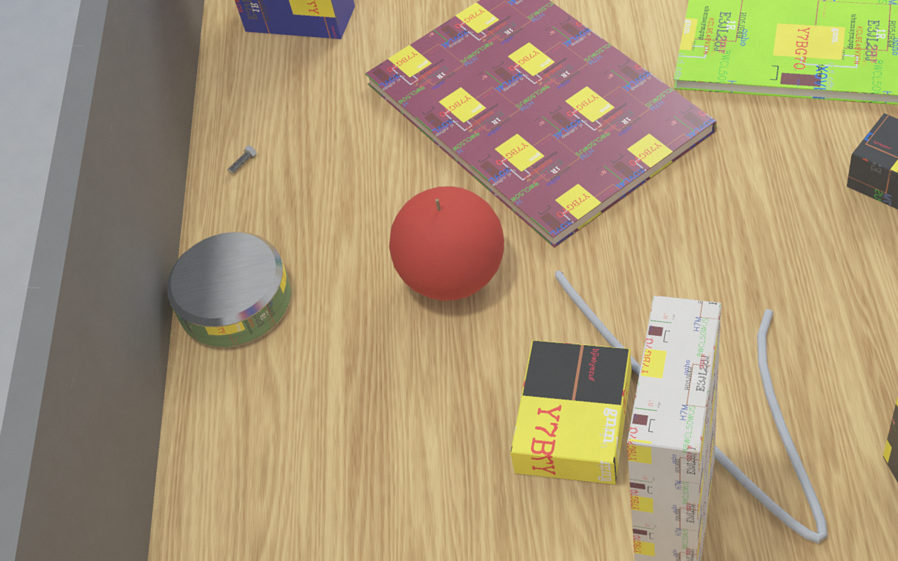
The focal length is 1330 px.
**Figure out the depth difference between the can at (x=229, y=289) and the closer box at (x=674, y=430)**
0.277 m

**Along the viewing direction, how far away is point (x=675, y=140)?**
0.999 m

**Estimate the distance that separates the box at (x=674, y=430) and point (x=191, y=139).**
0.565 m

